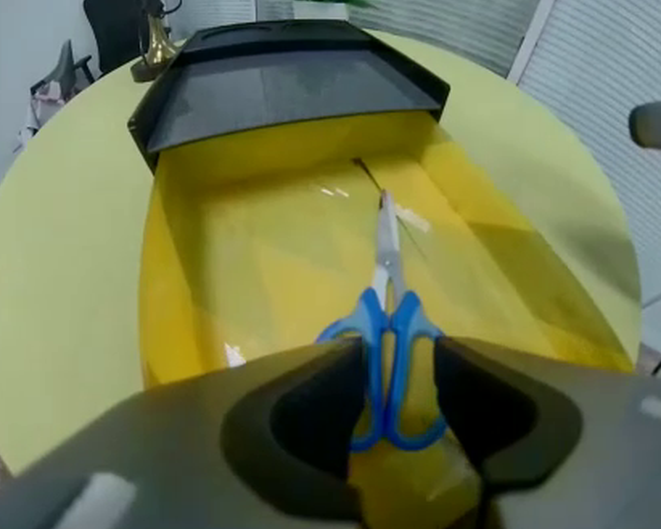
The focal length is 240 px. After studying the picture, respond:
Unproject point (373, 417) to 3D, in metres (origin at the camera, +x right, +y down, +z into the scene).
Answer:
(0.019, 0.079, 0.117)

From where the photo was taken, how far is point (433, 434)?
11.2cm

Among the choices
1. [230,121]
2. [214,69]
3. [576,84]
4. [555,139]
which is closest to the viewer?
[230,121]

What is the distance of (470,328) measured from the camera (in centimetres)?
13.0

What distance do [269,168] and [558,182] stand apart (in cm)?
31.7

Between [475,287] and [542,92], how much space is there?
711 mm

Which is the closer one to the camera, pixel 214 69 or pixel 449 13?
pixel 214 69

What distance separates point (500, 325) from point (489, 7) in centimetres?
76.2

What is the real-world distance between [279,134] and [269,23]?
8.91 inches

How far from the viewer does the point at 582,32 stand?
0.202 m

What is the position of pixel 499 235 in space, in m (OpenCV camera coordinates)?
(0.111, -0.016, 0.135)

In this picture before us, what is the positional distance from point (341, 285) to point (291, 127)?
0.106m

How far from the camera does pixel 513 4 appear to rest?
0.867 feet

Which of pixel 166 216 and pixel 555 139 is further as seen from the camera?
pixel 555 139

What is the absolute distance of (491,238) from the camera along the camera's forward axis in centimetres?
14.3

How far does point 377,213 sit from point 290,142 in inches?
3.12

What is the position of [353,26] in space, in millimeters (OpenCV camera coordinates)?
(11, -297, 219)

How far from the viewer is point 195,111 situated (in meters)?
0.143

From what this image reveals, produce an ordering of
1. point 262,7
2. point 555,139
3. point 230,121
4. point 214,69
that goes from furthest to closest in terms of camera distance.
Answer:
point 262,7 > point 555,139 > point 214,69 > point 230,121

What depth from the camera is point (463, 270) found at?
0.146 m

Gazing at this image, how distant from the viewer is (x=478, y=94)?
30.2cm

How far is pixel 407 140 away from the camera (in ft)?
0.592
